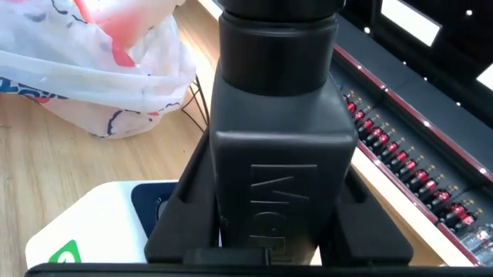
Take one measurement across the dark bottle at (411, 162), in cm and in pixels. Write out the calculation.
Real size: about 17.6 cm
Edge pixels: (399, 176), (419, 155)
Size in pixels = sqrt((419 - 399)^2 + (176 - 155)^2) = 29 px
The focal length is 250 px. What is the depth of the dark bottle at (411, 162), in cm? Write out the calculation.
Distance = focal length * real size / size in pixels = 250 * 17.6 / 29 = 151.7 cm
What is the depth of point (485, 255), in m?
1.251
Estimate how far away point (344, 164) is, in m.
0.060
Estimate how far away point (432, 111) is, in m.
1.549
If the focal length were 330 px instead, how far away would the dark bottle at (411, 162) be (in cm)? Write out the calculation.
Distance = focal length * real size / size in pixels = 330 * 17.6 / 29 = 200.3 cm
